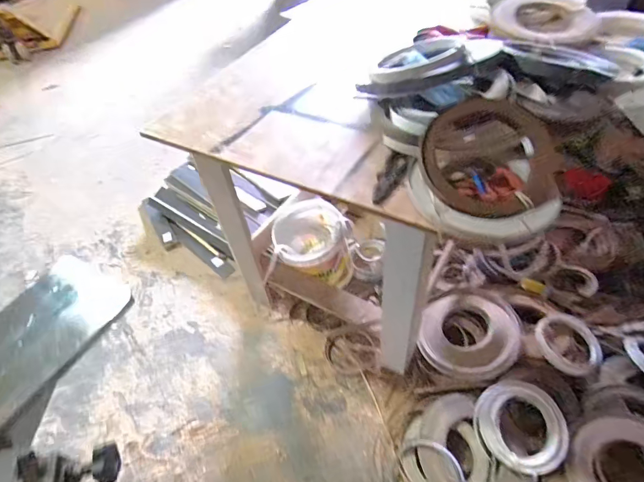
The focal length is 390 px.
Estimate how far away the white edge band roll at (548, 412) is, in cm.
118.1
